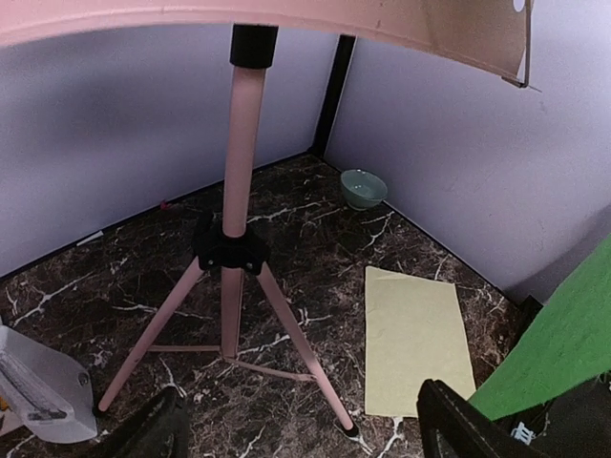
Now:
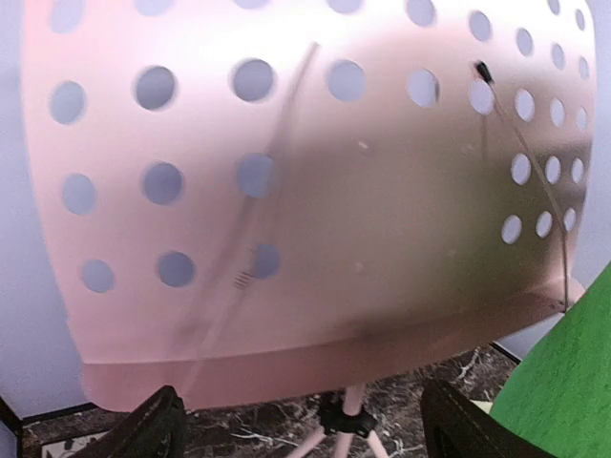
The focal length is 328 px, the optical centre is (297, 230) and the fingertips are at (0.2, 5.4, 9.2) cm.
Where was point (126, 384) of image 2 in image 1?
out of view
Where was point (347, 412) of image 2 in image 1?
[228, 234]
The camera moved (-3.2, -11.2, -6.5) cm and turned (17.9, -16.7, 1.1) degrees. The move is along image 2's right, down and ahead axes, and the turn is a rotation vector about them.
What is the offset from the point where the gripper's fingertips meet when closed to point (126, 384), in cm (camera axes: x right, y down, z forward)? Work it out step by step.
Match in image 1: out of view, so can't triangulate
Depth ≈ 15.3 cm
Right of the camera ≈ -9.6 cm
Down from the camera ≈ 8.6 cm
From the fingertips = (right, down, depth) − fingertips = (-9.6, 8.6, 15.3) − (0.2, 5.4, 9.2) = (-9.8, 3.2, 6.1) cm
Would the fingertips close on that exact spot? no
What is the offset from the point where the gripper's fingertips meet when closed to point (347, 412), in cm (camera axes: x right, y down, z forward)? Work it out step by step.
Match in image 1: (228, 234)
Lens distortion: too large to triangulate
Depth ≈ 30.8 cm
Right of the camera ≈ 5.2 cm
Down from the camera ≈ 19.3 cm
From the fingertips = (right, down, depth) − fingertips = (5.2, 19.3, 30.8) − (0.2, 5.4, 9.2) = (5.0, 13.9, 21.6) cm
Would the fingertips close on that exact spot? no
